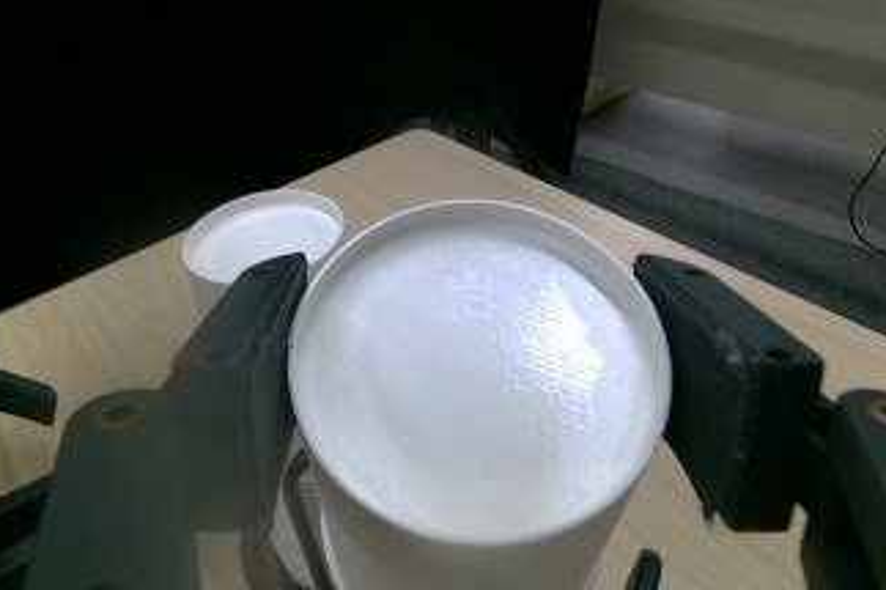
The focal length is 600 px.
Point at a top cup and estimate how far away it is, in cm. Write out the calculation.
Location: (275, 223)
Endpoints: (189, 267), (341, 213)
Apparent span = √((341 − 189)² + (267 − 213)²) = 161 px
True span ≈ 5.3 cm
Depth = focal length × true span ÷ apparent span = 600 × 5.3 ÷ 161 = 19.8 cm
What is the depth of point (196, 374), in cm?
6.8
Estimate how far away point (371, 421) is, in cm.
7.7
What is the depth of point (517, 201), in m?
0.556
